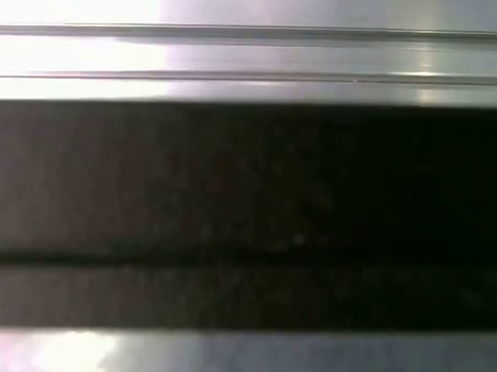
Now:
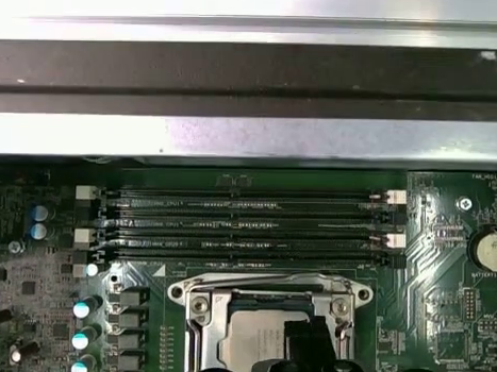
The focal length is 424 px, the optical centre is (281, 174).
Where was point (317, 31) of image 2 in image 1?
[323, 44]
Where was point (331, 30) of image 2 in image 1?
[339, 43]
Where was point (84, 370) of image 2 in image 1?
out of view
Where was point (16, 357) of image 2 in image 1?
out of view
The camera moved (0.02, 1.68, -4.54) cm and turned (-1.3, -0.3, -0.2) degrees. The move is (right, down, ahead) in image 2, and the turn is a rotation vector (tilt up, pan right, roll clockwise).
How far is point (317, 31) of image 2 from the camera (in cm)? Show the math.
Same point in image 1: (323, 44)
Lens distortion: small
With the camera's turn undone = (323, 44) rotated by (1.3, 0.3, 0.2) degrees = (326, 33)
Disparity in x = 326 − 317 = 9 px, too small to triangulate
Depth ≈ 24.7 cm
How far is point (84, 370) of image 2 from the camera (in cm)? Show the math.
Same point in image 1: out of view, so can't triangulate
Depth ≈ 20.1 cm
